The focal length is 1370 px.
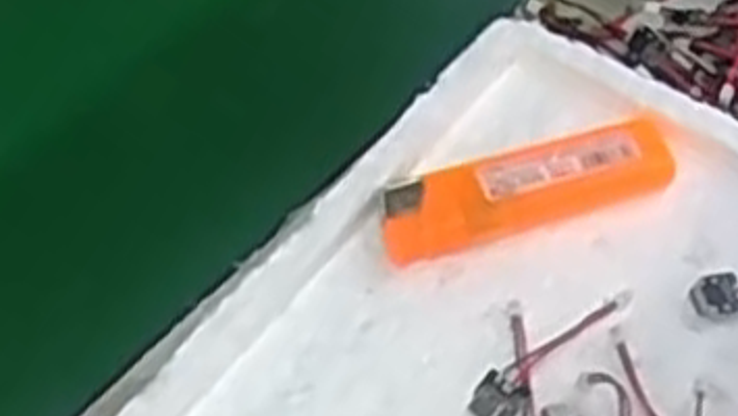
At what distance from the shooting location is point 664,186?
366mm

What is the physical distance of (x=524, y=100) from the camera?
1.284ft

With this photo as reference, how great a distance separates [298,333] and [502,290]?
0.053 metres

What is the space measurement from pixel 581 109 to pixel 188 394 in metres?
0.135

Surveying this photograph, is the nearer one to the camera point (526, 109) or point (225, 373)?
point (225, 373)

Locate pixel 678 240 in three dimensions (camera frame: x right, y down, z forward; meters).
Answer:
(0.083, 0.009, 0.363)

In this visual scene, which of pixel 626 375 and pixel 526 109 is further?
pixel 526 109

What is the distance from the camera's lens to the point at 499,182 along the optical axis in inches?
14.26

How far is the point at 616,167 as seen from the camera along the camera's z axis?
1.200ft

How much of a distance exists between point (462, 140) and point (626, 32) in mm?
73

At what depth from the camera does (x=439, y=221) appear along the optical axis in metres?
0.358

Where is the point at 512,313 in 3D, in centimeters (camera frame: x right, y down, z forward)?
(3.7, 2.7, 35.2)

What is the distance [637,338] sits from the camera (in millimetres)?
342

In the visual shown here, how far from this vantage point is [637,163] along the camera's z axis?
1.205 feet

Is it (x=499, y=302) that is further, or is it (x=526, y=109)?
(x=526, y=109)

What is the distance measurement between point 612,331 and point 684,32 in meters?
0.117

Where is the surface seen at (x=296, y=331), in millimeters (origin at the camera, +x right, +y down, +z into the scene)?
(-18, 31, 352)

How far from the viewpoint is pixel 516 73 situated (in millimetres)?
393

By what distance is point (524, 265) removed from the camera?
35.8cm

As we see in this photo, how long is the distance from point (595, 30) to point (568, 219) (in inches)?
3.44

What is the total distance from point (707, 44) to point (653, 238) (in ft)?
0.266
